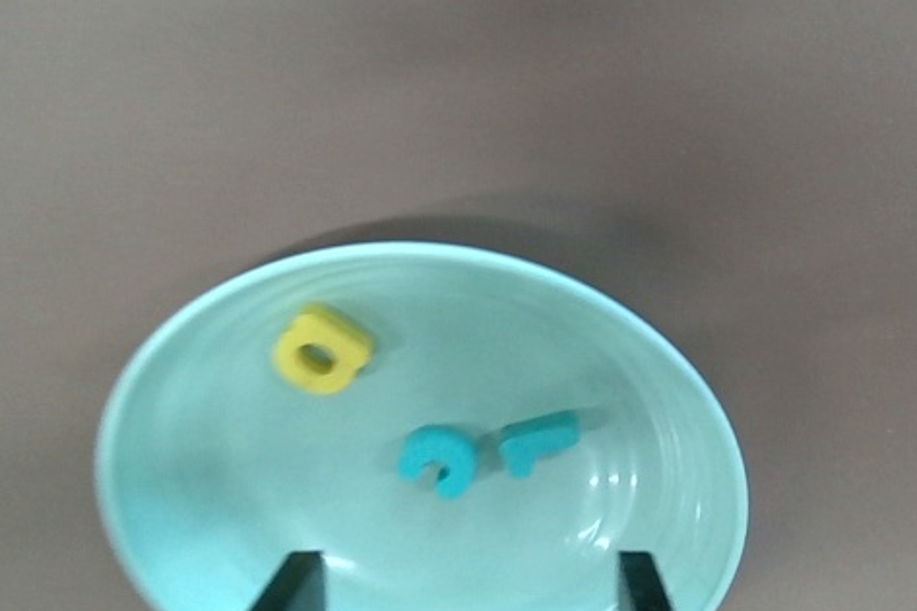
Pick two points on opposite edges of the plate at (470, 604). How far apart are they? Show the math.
Physical size ≈ 19.2 cm
Edge pixels: (97, 486), (745, 486)
Size in the image = 745 - 97 = 648 px
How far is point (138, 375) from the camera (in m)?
0.21
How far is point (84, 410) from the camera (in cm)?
24.4
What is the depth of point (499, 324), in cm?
21.7
